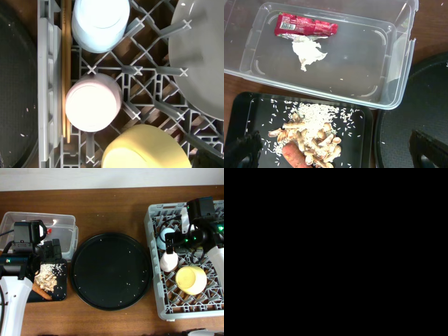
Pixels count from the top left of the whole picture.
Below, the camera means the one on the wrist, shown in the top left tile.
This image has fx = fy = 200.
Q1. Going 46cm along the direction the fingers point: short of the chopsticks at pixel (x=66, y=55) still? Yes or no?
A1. No

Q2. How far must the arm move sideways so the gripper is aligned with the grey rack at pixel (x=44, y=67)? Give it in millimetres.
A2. 55mm to the left

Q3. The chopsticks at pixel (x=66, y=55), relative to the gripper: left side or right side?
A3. Left

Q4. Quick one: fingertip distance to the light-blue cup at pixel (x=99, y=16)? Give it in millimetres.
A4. About 150mm

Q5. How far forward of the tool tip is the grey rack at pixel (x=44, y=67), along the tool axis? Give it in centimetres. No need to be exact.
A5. About 13cm

